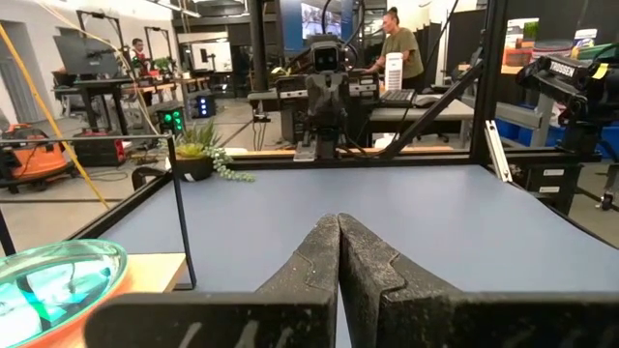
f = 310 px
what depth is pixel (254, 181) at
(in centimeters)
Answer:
About 69.5 centimeters.
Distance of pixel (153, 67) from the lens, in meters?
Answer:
About 4.505 meters.
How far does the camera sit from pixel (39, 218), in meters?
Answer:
About 2.464 meters.
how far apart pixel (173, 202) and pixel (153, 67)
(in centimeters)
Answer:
About 469.8 centimeters.
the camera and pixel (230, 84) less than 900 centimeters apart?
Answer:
Yep.
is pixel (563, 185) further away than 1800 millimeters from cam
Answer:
Nope.
